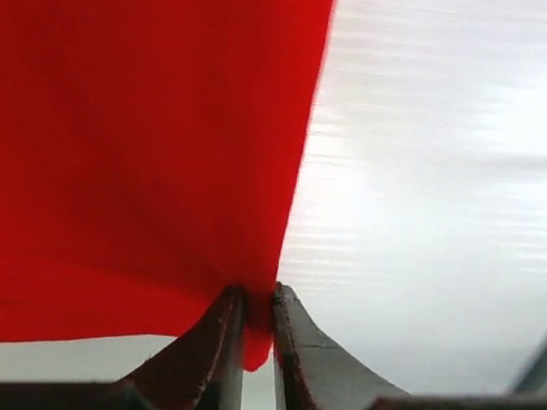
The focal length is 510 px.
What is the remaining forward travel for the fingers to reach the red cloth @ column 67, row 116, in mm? Estimated 28 millimeters.
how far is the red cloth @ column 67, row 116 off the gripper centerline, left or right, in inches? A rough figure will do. It's 2 inches to the left.
